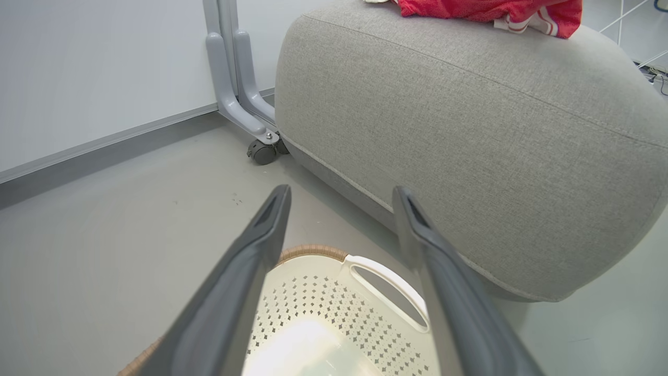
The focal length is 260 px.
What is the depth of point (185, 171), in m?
0.55
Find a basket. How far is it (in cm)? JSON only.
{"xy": [332, 330], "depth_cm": 35.1}
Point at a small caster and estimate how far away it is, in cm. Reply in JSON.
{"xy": [261, 153], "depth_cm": 58.4}
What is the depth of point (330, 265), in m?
0.29
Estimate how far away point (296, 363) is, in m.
0.32
